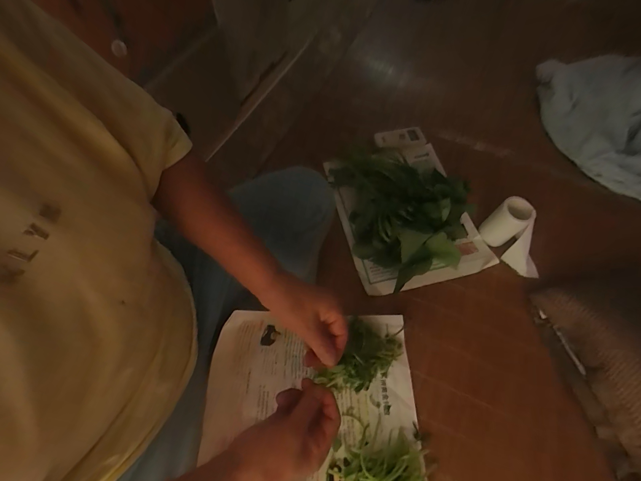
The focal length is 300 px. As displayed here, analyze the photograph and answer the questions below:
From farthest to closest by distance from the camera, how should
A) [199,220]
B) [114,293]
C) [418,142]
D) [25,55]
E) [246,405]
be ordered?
[418,142]
[246,405]
[199,220]
[114,293]
[25,55]

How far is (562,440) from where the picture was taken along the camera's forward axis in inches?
18.02

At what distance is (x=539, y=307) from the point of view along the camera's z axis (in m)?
0.564

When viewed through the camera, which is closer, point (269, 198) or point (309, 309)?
point (309, 309)

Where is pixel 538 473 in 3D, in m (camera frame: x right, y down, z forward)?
(0.323, 0.346, 0.439)

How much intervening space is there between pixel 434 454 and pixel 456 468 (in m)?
0.036

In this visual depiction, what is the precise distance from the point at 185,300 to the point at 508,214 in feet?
1.944

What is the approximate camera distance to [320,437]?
0.317m

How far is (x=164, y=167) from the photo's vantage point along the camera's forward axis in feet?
1.011

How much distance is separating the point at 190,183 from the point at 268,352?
27.9 centimetres

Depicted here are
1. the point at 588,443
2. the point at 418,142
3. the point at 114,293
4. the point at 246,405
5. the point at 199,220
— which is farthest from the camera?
the point at 418,142

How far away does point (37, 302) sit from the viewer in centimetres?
19.5

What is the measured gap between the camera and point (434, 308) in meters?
0.541

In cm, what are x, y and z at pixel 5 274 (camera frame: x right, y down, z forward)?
(-19.1, 2.1, 18.0)

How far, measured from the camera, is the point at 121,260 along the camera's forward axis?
24.9 centimetres

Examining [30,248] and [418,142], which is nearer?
[30,248]

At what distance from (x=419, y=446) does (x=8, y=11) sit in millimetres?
624

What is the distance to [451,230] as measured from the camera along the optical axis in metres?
0.525

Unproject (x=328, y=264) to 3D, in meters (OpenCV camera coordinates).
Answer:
(0.016, 0.047, 0.575)

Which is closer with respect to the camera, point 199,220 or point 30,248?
point 30,248

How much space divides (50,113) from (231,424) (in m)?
0.385

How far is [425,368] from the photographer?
49.6 cm

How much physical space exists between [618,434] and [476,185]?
2.130 feet
